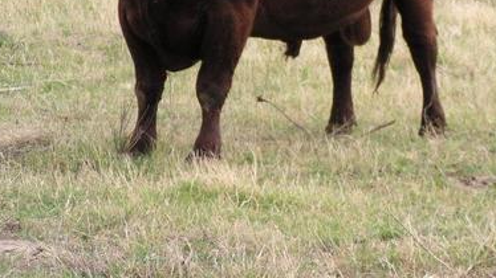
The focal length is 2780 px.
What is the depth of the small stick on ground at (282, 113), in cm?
1505.3
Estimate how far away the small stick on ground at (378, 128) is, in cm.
1506.1
